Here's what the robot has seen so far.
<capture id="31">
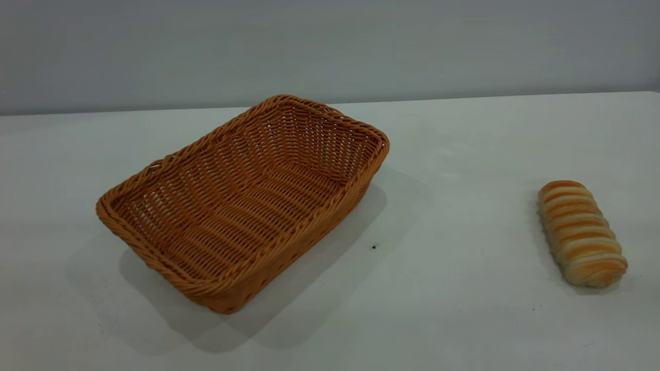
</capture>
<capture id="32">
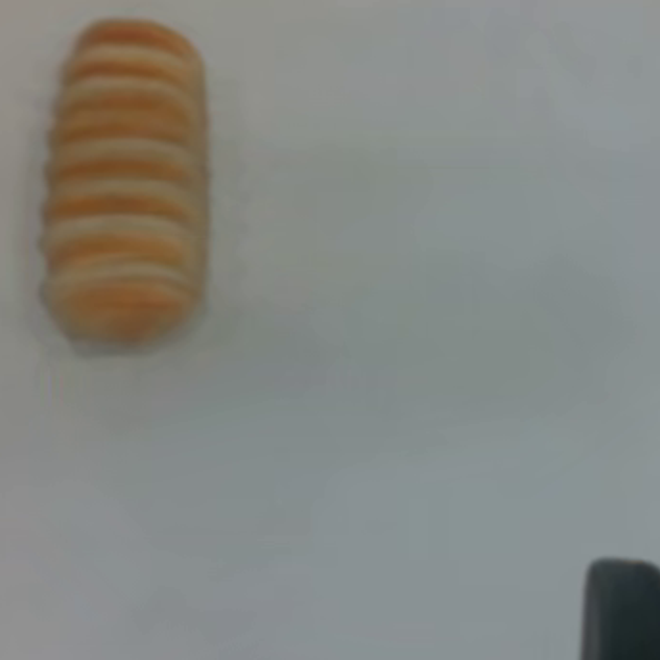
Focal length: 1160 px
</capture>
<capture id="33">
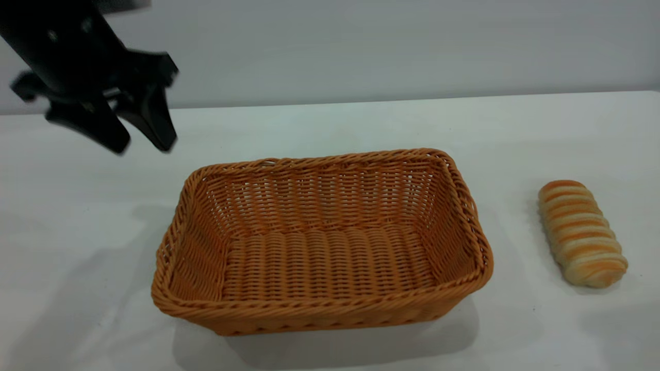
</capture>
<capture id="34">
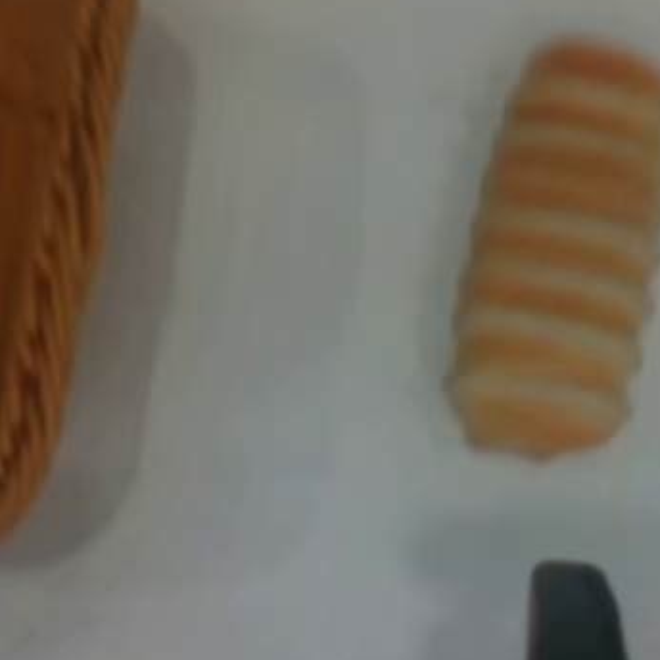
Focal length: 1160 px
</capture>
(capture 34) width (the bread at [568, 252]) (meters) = 0.063
